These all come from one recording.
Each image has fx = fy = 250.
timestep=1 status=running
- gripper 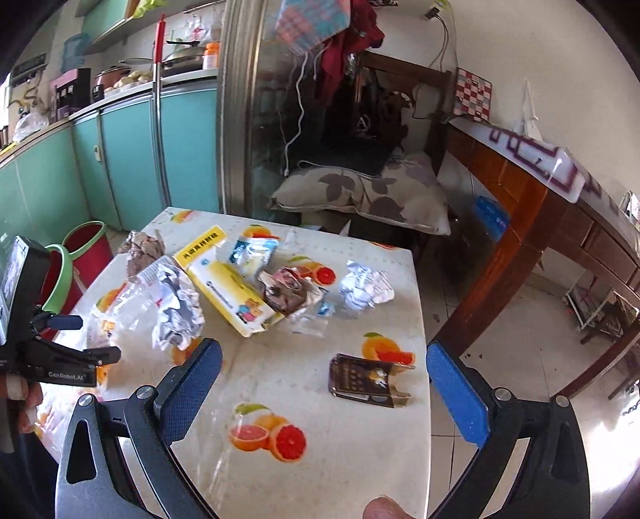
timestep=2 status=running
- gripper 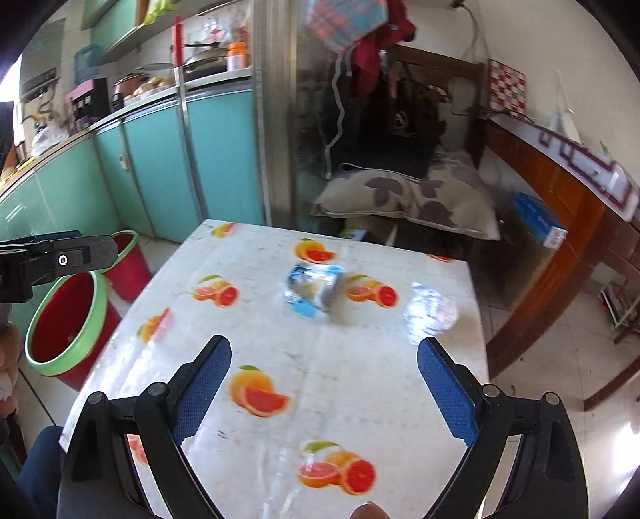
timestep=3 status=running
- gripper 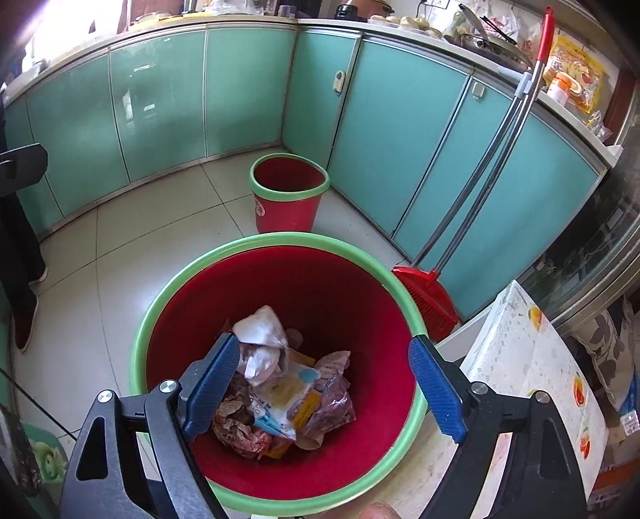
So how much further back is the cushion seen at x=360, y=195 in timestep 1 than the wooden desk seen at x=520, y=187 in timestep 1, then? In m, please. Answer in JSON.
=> {"estimate_m": 0.329}
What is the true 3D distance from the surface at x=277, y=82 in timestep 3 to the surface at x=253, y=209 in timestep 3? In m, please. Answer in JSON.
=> {"estimate_m": 0.671}
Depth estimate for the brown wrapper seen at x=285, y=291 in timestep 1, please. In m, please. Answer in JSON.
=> {"estimate_m": 0.270}
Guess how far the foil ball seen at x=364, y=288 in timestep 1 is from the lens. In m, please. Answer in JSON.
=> {"estimate_m": 0.283}
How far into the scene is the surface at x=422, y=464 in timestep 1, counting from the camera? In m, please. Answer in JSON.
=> {"estimate_m": 0.185}
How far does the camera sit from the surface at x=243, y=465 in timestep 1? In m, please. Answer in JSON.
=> {"estimate_m": 0.172}
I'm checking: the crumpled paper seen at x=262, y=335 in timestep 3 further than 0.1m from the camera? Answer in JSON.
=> {"estimate": true}
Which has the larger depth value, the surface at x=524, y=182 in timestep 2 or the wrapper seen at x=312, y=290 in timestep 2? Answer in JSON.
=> {"estimate": "surface at x=524, y=182 in timestep 2"}
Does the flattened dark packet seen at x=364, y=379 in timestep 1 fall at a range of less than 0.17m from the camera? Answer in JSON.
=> {"estimate": false}
